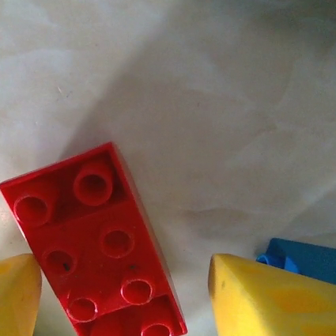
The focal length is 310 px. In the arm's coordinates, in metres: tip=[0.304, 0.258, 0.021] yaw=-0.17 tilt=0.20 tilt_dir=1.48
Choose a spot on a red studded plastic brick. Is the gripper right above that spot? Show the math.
Red studded plastic brick: pixel (96, 243)
Spot straight below the gripper: (125, 269)
Offset right in the image ≈ -0.007 m
Offset up in the image ≈ 0.014 m
Image right, in the arm's axes = (cos(yaw), sin(yaw)) = (cos(-0.17), sin(-0.17)) = (0.986, -0.169)
Image up, in the arm's axes = (-sin(yaw), cos(yaw)) = (0.169, 0.986)
Move = offset right × image right + offset up × image up = -0.007 × (0.986, -0.169) + 0.014 × (0.169, 0.986) = (-0.005, 0.015) m
Goal = tip + move = (0.304, 0.258) + (-0.005, 0.015) = (0.299, 0.273) m
Distance to move = √((-0.005)² + 0.015²) = 0.016 m
Lined up (within 0.02 m)? 0.016 < 0.02, so yes
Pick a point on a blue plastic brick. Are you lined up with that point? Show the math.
Blue plastic brick: pixel (325, 264)
Spot straight below the gripper: (125, 269)
Offset right in the image ≈ 0.062 m
Offset up in the image ≈ -0.001 m
Image right, in the arm's axes = (cos(yaw), sin(yaw)) = (cos(-0.17), sin(-0.17)) = (0.986, -0.169)
Image up, in the arm's axes = (-sin(yaw), cos(yaw)) = (0.169, 0.986)
Move = offset right × image right + offset up × image up = 0.062 × (0.986, -0.169) + (-0.001) × (0.169, 0.986) = (0.061, -0.011) m
Goal = tip + move = (0.304, 0.258) + (0.061, -0.011) = (0.365, 0.247) m
Distance to move = √(0.061² + (-0.011)²) = 0.062 m
Lined up (within 0.02 m)? 0.062 ≥ 0.02, so no
